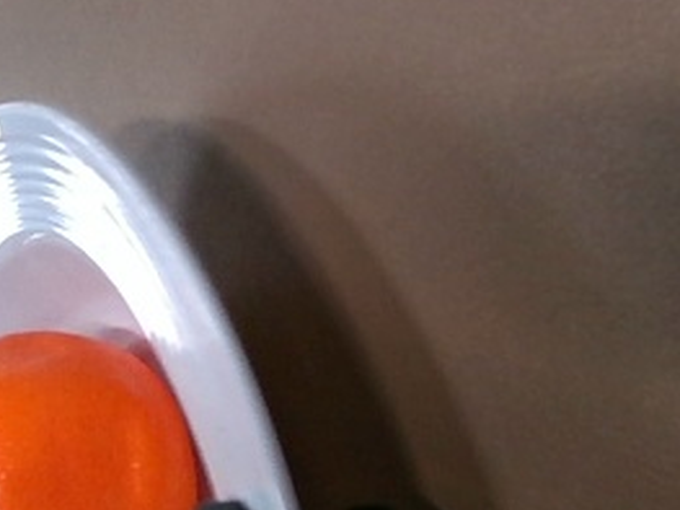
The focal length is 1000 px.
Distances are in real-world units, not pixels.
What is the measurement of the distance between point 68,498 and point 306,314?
53mm

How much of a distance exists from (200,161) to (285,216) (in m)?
0.04

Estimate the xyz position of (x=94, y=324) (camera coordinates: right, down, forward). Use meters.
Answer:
(-0.056, 0.016, 0.232)

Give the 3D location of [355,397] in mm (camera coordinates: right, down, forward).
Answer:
(3, 24, 173)

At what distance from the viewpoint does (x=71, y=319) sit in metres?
0.24

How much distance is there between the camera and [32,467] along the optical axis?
0.18 m

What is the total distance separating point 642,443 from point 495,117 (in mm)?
44

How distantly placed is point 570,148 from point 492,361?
34 millimetres

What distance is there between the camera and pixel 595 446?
0.12 metres

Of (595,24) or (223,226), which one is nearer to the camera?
(595,24)

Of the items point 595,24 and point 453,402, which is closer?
point 595,24

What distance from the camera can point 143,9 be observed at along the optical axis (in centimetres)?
23.2

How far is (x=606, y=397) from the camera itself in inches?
4.74

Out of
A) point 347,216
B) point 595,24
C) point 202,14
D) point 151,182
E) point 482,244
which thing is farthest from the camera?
point 151,182

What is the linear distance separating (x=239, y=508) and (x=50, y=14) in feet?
0.63

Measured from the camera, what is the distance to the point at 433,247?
14.6cm

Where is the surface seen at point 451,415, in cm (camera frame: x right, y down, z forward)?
(1.6, 2.3, 14.9)

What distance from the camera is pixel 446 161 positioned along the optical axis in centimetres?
14.0

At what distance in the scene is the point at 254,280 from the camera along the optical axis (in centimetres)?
20.1

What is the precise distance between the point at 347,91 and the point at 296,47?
1.8 centimetres

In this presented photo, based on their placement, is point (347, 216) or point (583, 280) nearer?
point (583, 280)

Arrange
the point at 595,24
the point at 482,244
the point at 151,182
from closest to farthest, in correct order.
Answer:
1. the point at 595,24
2. the point at 482,244
3. the point at 151,182

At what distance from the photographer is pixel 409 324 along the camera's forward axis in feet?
0.51
